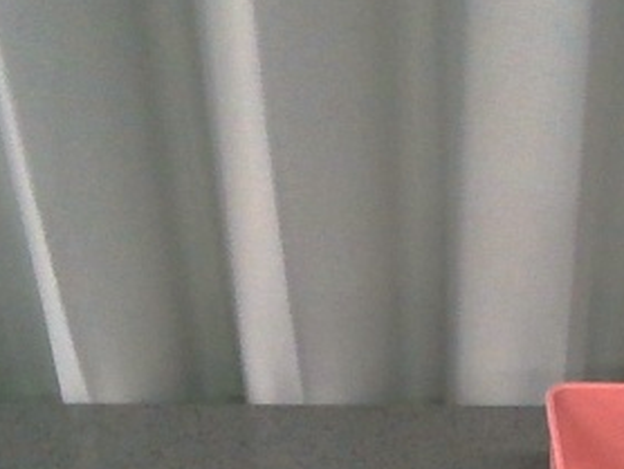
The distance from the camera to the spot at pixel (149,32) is 61.2cm.
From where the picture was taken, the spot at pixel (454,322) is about 64.2cm away.
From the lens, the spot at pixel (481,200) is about 59.6cm away.
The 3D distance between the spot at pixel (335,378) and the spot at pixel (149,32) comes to 26.6cm.
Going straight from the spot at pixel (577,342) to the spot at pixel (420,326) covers 11.7cm.
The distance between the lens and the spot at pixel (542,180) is 58.0cm.
